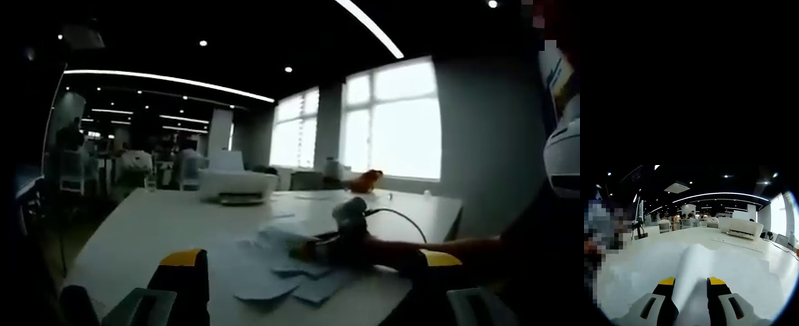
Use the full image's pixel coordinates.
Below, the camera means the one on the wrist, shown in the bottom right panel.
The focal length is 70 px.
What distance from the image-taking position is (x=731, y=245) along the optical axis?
29.6cm

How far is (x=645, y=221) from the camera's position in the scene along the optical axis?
10.048 feet

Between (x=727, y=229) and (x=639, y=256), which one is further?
(x=727, y=229)

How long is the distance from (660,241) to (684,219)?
2.626 m

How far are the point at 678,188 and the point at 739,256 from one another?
345.9cm

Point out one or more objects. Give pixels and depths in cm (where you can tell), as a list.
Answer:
- single sheet (691,272)
- monitor (639,215)
- desk (634,265): 14.4 cm

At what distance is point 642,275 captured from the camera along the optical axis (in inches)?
4.54

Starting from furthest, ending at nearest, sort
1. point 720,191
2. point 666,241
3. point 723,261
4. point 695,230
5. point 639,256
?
1. point 720,191
2. point 695,230
3. point 666,241
4. point 639,256
5. point 723,261

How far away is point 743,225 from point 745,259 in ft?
1.503

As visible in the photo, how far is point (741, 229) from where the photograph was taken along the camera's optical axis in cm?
49.2

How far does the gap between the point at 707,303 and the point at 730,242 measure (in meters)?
0.334

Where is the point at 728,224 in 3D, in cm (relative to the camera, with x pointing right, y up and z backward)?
(32.5, 19.7, -54.2)

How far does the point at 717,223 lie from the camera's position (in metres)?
2.029

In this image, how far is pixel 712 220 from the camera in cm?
209.9

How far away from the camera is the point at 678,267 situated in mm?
148

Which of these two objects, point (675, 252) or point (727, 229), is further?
point (727, 229)

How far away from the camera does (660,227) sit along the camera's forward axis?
2.274 m

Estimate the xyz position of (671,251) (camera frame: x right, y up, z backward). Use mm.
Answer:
(-72, -16, -241)
